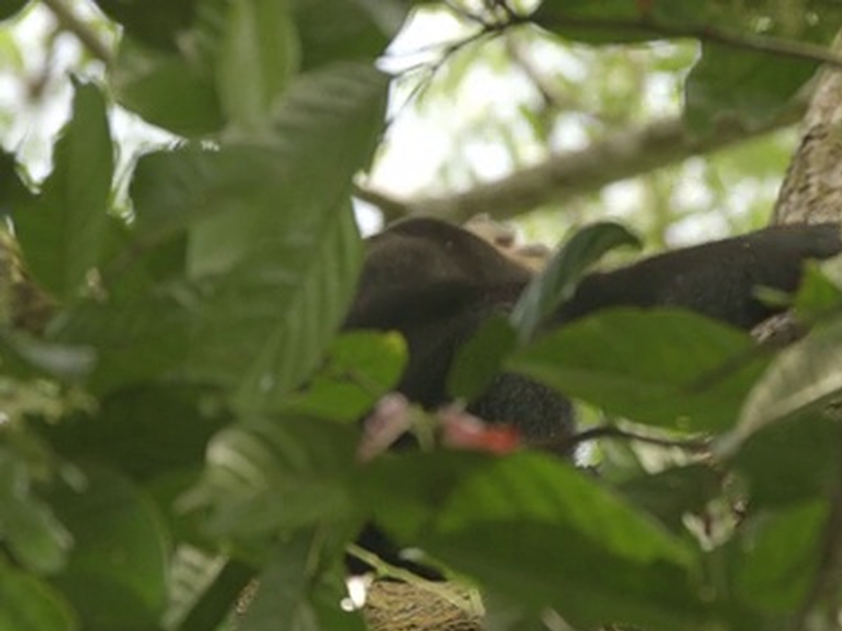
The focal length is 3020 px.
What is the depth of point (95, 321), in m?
2.260
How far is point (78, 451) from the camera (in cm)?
227.0
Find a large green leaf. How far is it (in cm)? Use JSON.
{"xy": [649, 367], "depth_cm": 227.2}
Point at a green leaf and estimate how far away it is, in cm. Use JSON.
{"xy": [538, 537], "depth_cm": 210.2}
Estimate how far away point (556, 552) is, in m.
2.108
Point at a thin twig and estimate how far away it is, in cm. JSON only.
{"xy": [812, 54], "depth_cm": 233.6}
